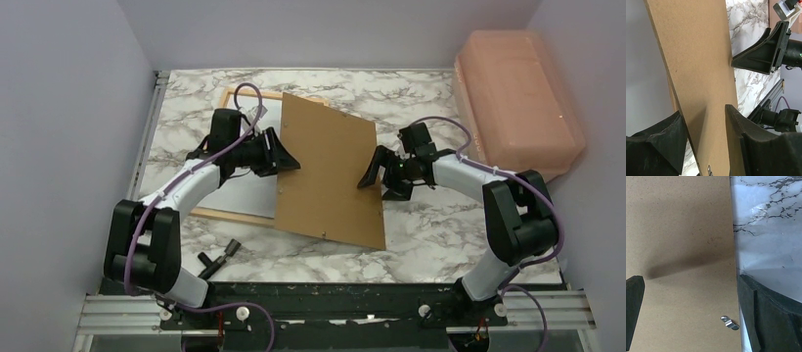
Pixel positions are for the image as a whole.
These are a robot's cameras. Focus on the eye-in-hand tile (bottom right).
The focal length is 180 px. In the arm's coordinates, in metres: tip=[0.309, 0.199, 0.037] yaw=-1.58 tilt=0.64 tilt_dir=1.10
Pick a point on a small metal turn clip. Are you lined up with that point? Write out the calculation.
Small metal turn clip: pixel (729, 322)
Where the gripper would land, going straight down: (699, 270)
Gap right in the image ≈ 0.031 m
Gap up in the image ≈ -0.060 m
Image right, in the arm's axes = (cos(yaw), sin(yaw)) = (cos(-1.58), sin(-1.58)) = (-0.009, -1.000)
Image up, in the arm's axes = (-sin(yaw), cos(yaw)) = (1.000, -0.009)
Move = gap right × image right + gap up × image up = 0.031 × (-0.009, -1.000) + (-0.060) × (1.000, -0.009) = (-0.060, -0.030) m
New position = tip + move = (0.309, 0.199) + (-0.060, -0.030) = (0.249, 0.169) m
Distance to move = √((-0.060)² + (-0.030)²) = 0.067 m
Lined up (within 0.02 m)? 0.067 ≥ 0.02, so no
